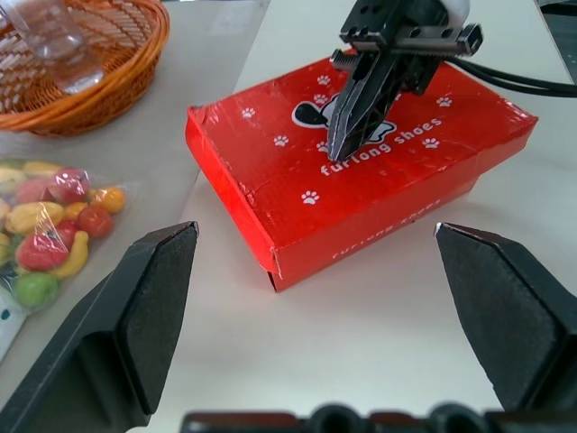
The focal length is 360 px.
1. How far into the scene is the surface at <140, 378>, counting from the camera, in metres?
0.064
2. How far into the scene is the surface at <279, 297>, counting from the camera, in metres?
0.262
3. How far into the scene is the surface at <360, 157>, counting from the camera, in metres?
0.227
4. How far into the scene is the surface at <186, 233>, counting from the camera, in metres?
0.096
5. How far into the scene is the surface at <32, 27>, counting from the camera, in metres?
0.374
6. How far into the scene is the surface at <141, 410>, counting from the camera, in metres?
0.070
